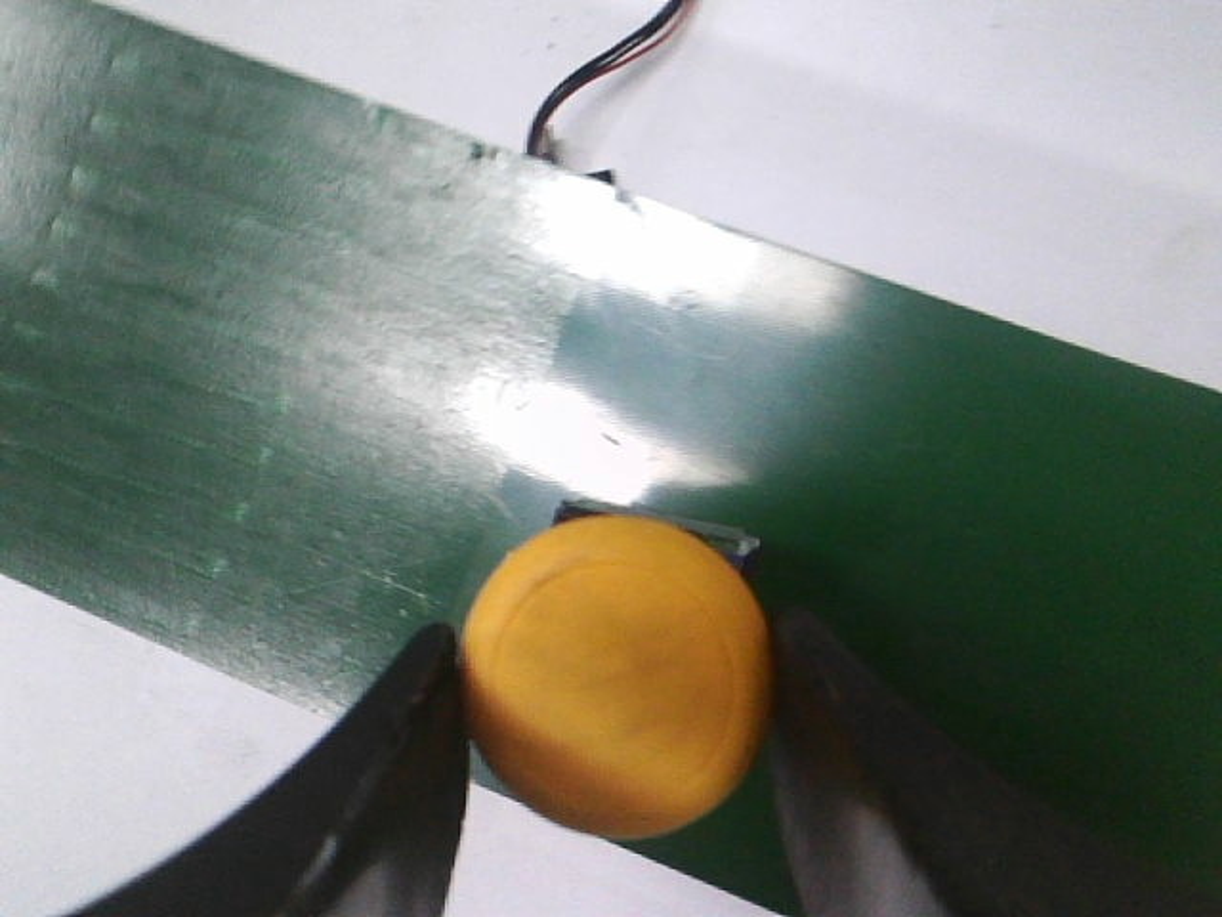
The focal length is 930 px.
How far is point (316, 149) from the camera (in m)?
0.240
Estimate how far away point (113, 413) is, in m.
0.239
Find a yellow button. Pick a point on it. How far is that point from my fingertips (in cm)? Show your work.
Where the fingertips would meet: at (622, 692), depth ≈ 11.7 cm
Yellow button: at (617, 673), depth ≈ 10.2 cm
Forward = object depth − fingertip depth = 10.2 − 11.7 = -1.5 cm
Right of the fingertips ≈ -0.1 cm
Down from the fingertips ≈ -0.6 cm
Straight-line distance = √(forward² + right² + down²) = √((-1.5)² + (-0.1)² + (-0.6)²) = 1.6 cm
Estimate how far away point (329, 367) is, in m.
0.237
